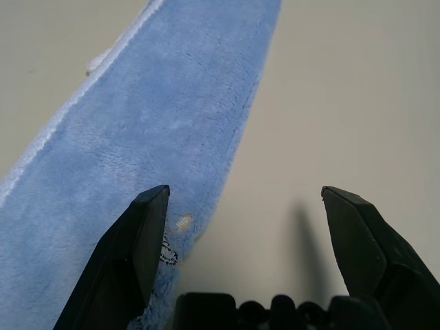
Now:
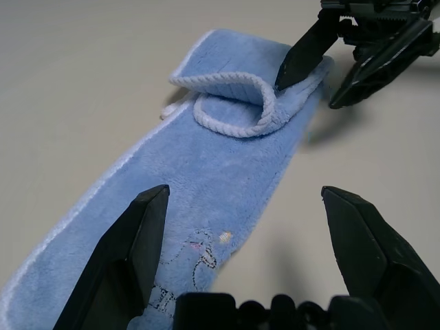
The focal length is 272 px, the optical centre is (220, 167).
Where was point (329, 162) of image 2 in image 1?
[297, 107]
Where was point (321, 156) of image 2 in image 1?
[287, 100]
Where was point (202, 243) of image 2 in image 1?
hidden
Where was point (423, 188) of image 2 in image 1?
[401, 128]
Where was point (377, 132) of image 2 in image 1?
[349, 63]
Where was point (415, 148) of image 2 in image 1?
[392, 79]
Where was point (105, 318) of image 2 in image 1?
on the gripper
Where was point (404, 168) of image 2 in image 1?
[381, 105]
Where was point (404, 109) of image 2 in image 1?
[380, 30]
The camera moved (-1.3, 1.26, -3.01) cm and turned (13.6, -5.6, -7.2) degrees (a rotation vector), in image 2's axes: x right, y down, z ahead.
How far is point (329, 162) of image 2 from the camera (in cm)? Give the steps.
In image 1: (297, 107)
Lens distortion: small
Without the rotation = (297, 107) rotated by (-13.6, 5.6, 7.2) degrees = (328, 183)
Parallax in y = 183 - 162 = 21 px
Pixels from centre = 183 - 167 = 16 px
Depth = (focal length × move down - pixels from centre × move ahead) / parallax = (272 × 1.26 - 16 × (-3.01)) / 21 = (342.72 - (-48.16)) / 21 = 390.88 / 21 = 18.6 cm
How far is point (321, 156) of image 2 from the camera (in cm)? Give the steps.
In image 1: (287, 100)
Lens distortion: small
Without the rotation = (287, 100) rotated by (-13.6, 5.6, 7.2) degrees = (318, 175)
Parallax in y = 175 - 156 = 19 px
Pixels from centre = 175 - 167 = 8 px
Depth = (focal length × move down - pixels from centre × move ahead) / parallax = (272 × 1.26 - 8 × (-3.01)) / 19 = (342.72 - (-24.08)) / 19 = 366.8 / 19 = 19.3 cm
